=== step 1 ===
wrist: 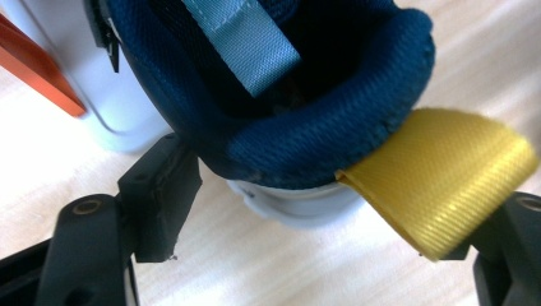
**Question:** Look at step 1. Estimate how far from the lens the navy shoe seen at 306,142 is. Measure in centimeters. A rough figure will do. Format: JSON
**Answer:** {"estimate_cm": 7}

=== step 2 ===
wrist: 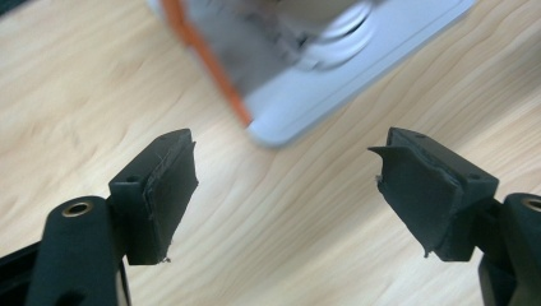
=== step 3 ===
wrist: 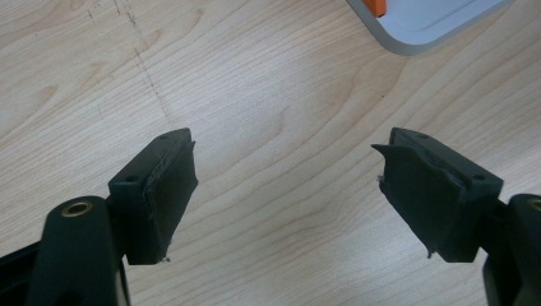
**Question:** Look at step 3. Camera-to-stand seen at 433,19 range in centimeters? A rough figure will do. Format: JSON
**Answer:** {"estimate_cm": 18}

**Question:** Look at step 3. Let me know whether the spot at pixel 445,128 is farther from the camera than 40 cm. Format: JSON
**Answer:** {"estimate": false}

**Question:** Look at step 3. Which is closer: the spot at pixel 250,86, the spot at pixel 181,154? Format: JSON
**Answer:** {"estimate": "spot at pixel 181,154"}

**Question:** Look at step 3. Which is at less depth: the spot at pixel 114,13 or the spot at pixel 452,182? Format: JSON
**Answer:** {"estimate": "spot at pixel 452,182"}

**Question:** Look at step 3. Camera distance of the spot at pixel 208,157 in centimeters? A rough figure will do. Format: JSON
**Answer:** {"estimate_cm": 18}

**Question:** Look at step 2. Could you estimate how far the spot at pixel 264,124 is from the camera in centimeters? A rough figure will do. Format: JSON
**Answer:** {"estimate_cm": 23}

